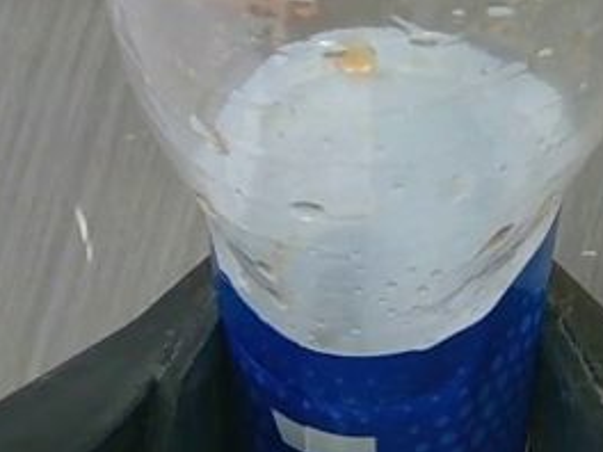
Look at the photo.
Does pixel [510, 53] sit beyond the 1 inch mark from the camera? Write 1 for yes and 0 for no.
1

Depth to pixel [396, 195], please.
3.2 inches

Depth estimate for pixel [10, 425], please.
3.3 inches

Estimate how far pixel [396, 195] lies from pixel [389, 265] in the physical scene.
0.3 inches

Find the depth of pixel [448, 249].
3.4 inches

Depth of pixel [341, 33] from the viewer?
3.0 inches

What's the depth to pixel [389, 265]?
3.4 inches

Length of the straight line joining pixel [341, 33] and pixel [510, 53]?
0.5 inches

